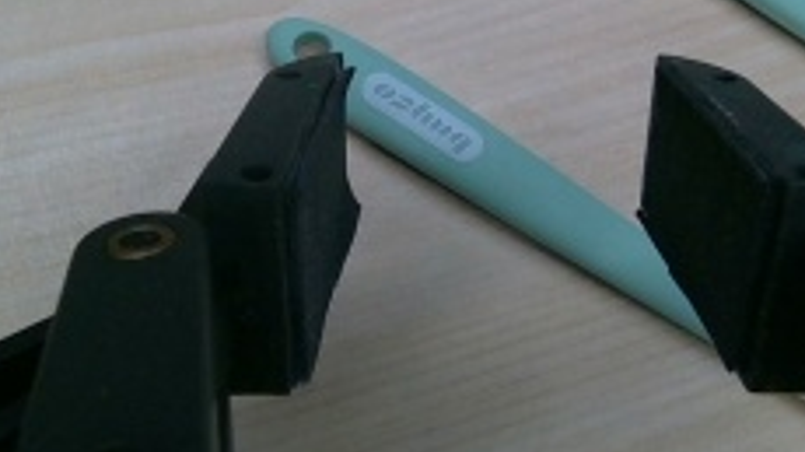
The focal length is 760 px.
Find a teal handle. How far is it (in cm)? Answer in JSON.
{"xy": [411, 120], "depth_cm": 13.8}
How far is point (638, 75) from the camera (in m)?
0.157
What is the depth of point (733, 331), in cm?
8.4
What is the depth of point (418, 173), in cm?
14.0
